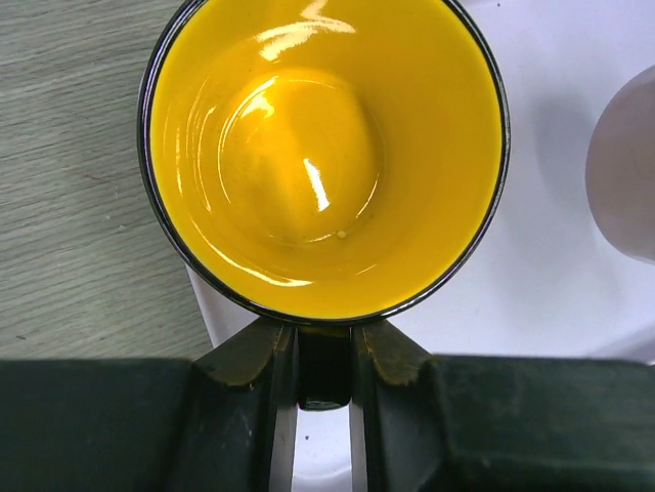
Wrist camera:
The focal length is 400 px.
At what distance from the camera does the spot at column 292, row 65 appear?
4.8 in
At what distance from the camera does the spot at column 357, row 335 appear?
3.8 in
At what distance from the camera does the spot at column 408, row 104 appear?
4.7 in
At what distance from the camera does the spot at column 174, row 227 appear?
3.7 in
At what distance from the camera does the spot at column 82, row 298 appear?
6.5 in
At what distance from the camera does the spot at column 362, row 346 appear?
3.5 in
